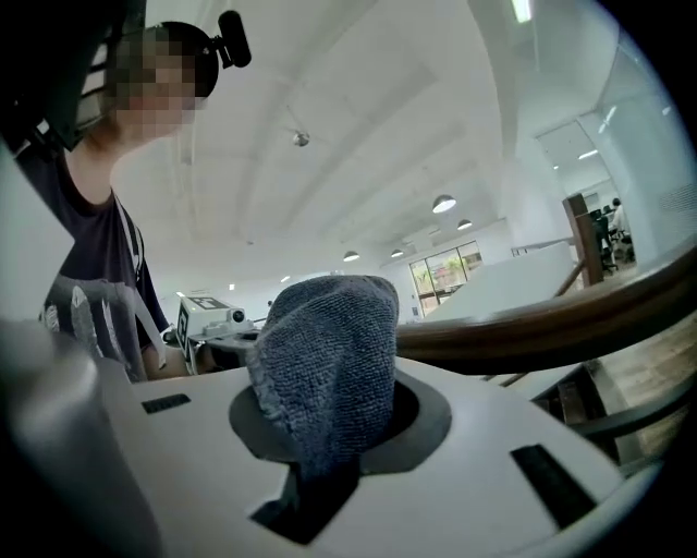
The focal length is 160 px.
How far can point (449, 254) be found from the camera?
259.77 inches

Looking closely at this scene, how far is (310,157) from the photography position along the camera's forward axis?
8.214 ft

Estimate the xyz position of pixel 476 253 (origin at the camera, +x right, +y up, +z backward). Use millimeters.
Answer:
(5332, 875, -5721)

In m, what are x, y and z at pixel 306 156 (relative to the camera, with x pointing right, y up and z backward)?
(-0.701, 2.058, -2.460)

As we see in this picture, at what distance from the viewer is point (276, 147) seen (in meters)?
2.118

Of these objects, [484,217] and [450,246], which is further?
[450,246]

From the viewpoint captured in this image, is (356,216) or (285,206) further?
(356,216)

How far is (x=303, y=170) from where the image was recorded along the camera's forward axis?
274.5 centimetres

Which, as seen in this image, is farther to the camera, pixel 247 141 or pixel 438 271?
pixel 438 271

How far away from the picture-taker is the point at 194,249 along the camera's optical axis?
3500 mm

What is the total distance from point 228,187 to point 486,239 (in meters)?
8.181

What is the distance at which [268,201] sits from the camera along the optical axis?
3.221m

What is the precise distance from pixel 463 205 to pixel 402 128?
3844 mm

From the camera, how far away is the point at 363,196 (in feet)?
12.559

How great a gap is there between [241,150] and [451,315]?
11.872ft

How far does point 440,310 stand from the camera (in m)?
1.568

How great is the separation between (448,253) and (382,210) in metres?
4.142
